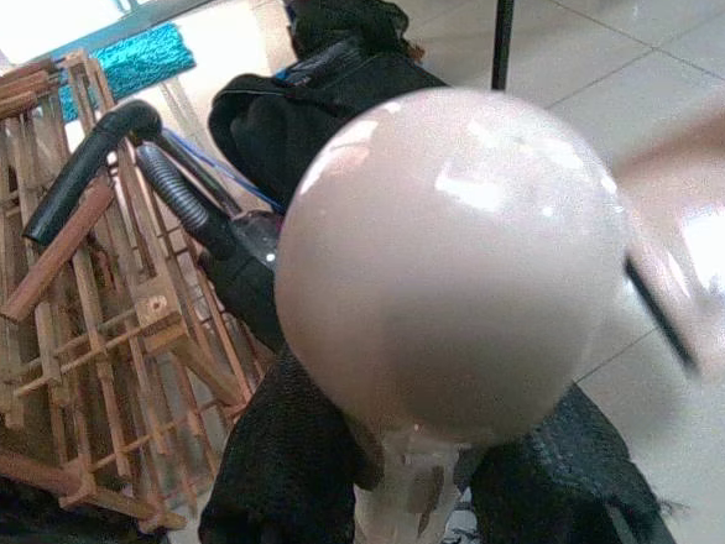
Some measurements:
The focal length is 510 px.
20 cm — is the spot at [176, 318] closer than that to the camera?
Answer: No.
depth from camera for the spot at [144, 297]
No need to be exact.
Answer: Around 43 cm.
What is the true 3D distance from the spot at [176, 318] to the spot at [144, 297]? No need to be exact.
Answer: Around 4 cm.
At what distance from the camera does the spot at [19, 531] appear? No need to be exact.
Answer: Around 48 cm.
Does the spot at [20, 513] sit beyond the 82 cm mark from the camera?
Answer: No.
Which object lies further away from the lens, the spot at [397, 69] or the spot at [533, 442]?
Answer: The spot at [397, 69].
How far is the spot at [437, 450] from where the picture was taken? No need to be exact.
Answer: Around 6 cm.
